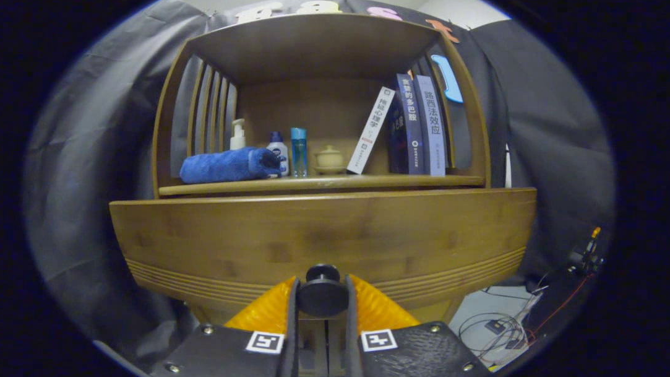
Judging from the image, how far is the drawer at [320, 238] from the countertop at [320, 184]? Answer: 10.7 cm.
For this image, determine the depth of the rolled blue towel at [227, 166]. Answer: 29.4 cm.
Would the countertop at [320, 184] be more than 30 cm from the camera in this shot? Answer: No.
